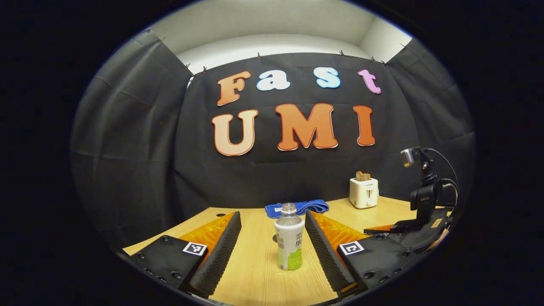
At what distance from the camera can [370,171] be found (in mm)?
723

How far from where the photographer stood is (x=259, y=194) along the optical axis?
779mm

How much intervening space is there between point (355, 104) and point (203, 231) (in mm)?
1065

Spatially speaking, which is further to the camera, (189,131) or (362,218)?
(189,131)

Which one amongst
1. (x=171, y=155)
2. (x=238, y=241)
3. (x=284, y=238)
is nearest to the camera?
(x=284, y=238)

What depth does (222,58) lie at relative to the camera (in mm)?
1206

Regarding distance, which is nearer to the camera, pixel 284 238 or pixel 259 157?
pixel 284 238

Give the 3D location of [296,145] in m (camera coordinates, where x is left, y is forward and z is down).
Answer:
(-0.143, 0.765, -0.066)

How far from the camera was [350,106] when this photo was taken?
77.6 cm

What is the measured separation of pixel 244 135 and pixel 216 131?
0.205 meters

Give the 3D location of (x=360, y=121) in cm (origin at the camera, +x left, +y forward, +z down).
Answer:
(-60.4, 75.9, -25.9)

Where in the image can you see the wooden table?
[255, 272]

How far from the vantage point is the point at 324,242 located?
80 millimetres

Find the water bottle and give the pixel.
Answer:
(288, 244)

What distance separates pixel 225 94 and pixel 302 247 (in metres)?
1.153

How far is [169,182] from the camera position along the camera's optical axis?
0.657 meters

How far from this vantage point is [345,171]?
75.1 cm

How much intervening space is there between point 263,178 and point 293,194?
209 mm

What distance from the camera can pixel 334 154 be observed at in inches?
29.86
